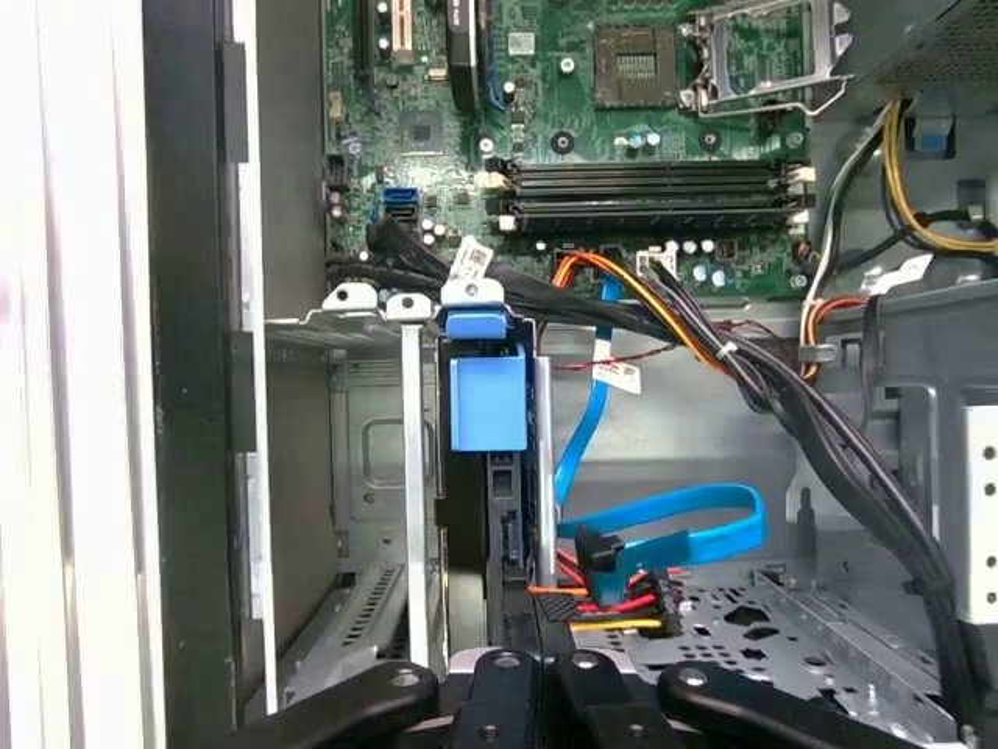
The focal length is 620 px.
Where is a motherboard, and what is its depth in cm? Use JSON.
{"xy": [524, 125], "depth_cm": 31.3}
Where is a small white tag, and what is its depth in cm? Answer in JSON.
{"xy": [621, 375], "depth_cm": 27.0}
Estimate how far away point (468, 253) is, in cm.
23.9
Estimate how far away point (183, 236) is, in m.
0.156
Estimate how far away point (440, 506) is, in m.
0.178
